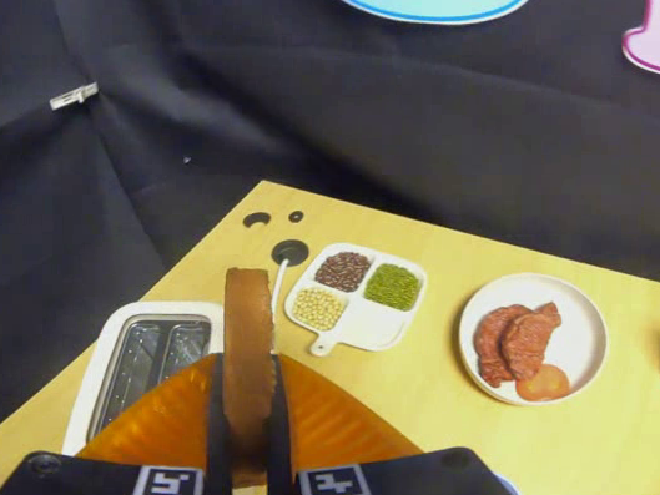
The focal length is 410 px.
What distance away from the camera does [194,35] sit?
58.0 cm

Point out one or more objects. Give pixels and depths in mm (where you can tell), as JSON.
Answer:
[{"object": "white plate", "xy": [532, 339], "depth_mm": 433}, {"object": "white toaster", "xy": [141, 360], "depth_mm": 297}, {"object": "wooden table", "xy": [616, 445]}, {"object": "white divided tray", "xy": [362, 299], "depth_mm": 515}]

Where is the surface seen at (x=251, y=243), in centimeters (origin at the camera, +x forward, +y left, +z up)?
(62.6, 12.1, 0.6)

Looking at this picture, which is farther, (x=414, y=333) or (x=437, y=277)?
(x=437, y=277)

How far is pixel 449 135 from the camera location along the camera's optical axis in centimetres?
55.1

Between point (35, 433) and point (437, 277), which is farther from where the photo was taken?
point (437, 277)

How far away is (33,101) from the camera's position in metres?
0.571

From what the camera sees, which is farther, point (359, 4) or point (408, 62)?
point (408, 62)

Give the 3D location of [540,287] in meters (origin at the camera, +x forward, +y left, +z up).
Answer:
(0.507, -0.290, -0.069)

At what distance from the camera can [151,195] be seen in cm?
87.7

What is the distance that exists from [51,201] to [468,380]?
811 mm

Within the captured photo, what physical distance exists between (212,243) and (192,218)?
11.66 inches

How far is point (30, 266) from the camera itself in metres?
0.683

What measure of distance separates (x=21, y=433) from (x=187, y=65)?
2.381 feet

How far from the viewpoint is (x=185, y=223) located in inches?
35.32

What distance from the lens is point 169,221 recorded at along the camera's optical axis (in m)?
0.899

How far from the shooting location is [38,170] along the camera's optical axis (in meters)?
0.635

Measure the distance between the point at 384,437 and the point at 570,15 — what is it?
20.45 inches
